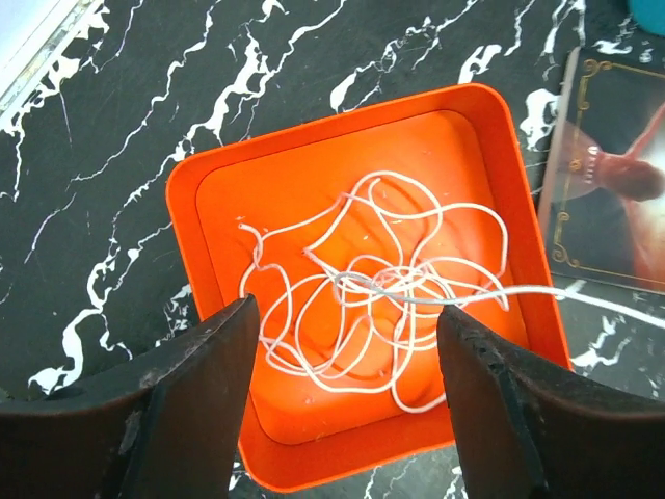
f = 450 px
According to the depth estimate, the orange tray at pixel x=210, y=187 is eleven inches from the camera.
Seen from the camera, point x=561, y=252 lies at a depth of eleven inches.
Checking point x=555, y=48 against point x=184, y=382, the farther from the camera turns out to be point x=555, y=48.
